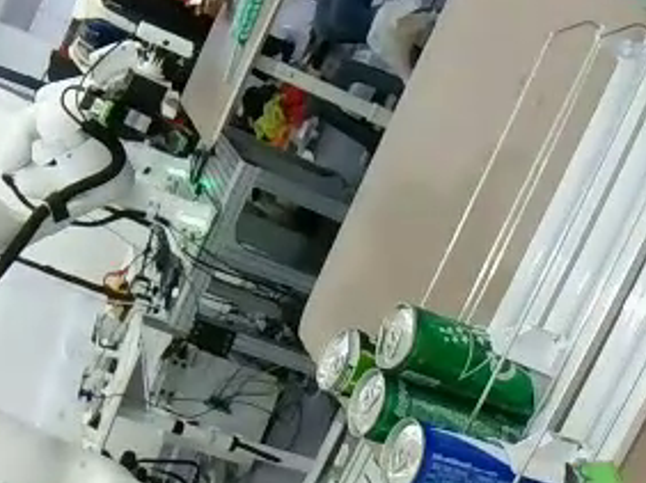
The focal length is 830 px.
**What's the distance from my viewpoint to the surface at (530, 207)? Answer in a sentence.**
Seen from the camera, the surface at (530, 207) lies at a depth of 74.9 cm.

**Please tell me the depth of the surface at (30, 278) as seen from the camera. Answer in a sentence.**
The distance between the lens and the surface at (30, 278) is 306.0 cm.

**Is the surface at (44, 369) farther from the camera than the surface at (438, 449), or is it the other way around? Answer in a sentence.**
Seen from the camera, of the surface at (44, 369) and the surface at (438, 449) the further one is the surface at (44, 369).

